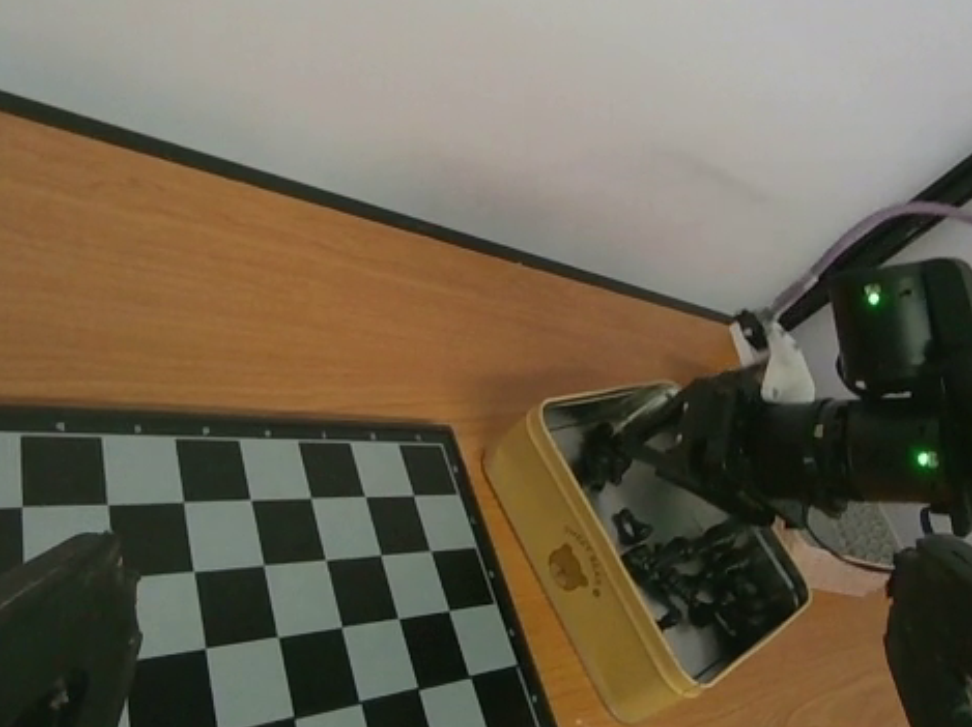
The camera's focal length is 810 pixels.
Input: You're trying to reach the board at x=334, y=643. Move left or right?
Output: For alignment with the board at x=334, y=643, the direction of travel is left.
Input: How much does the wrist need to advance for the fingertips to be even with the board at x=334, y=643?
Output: The approach depth from the fingertips to the board at x=334, y=643 is about 0.183m.
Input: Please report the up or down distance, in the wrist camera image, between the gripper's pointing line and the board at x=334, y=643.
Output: The up/down offset of the board at x=334, y=643 from the tool axis, in the tool frame, is 0.215m down.
